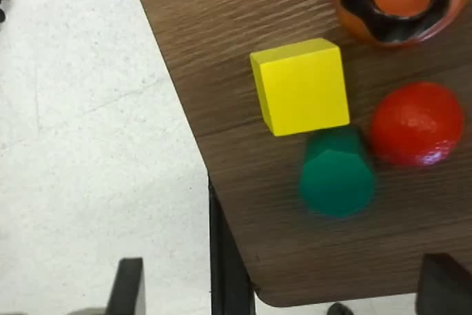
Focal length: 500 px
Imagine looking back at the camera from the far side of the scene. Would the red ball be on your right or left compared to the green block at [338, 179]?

left

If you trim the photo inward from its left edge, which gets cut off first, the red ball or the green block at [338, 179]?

the green block

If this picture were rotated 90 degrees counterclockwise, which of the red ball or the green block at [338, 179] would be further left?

the red ball

